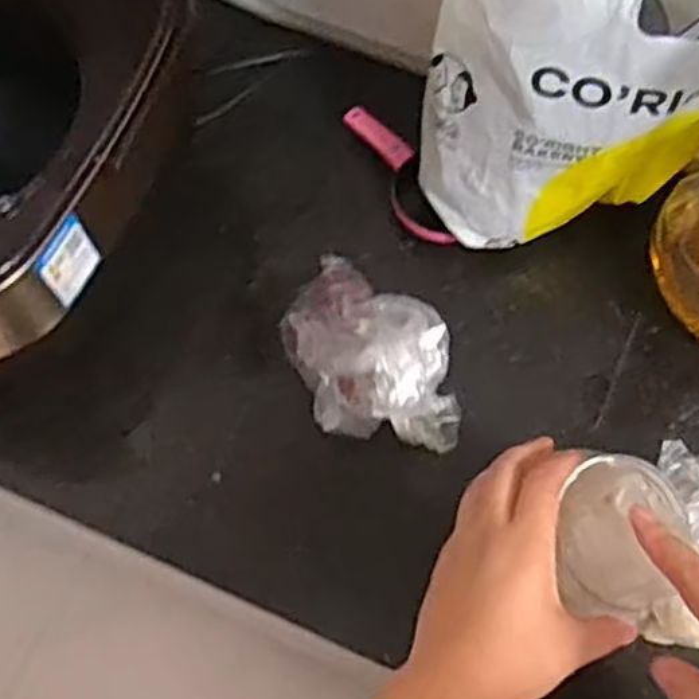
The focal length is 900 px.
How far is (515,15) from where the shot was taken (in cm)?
62.9

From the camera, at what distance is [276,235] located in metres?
0.908

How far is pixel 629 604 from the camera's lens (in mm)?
515

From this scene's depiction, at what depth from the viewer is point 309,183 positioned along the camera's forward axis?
35.31 inches

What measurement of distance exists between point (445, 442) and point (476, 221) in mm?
220

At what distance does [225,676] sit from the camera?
1.347m

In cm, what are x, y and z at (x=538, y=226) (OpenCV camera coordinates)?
(16.3, -10.5, 76.2)

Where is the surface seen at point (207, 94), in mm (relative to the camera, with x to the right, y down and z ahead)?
(-129, -236, 856)

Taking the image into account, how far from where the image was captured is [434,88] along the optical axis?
0.726 meters

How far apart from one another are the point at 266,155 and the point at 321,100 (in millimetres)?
75

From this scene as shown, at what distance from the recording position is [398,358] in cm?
60.4

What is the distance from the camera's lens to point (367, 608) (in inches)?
27.98

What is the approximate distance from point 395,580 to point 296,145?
42.5 cm

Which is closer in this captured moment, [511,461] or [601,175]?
[511,461]

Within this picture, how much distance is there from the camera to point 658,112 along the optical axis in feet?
2.123

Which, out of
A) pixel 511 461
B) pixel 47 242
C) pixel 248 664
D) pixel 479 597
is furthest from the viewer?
pixel 248 664

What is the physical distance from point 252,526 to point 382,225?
337 mm

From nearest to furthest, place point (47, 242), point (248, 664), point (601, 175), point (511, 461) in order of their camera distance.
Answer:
point (511, 461)
point (47, 242)
point (601, 175)
point (248, 664)

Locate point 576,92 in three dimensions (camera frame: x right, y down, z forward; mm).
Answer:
(166, -187, 647)

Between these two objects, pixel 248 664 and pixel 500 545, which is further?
pixel 248 664

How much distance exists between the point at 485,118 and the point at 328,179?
230 millimetres

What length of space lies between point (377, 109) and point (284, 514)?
405mm

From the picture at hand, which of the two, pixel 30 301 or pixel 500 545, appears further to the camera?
pixel 30 301
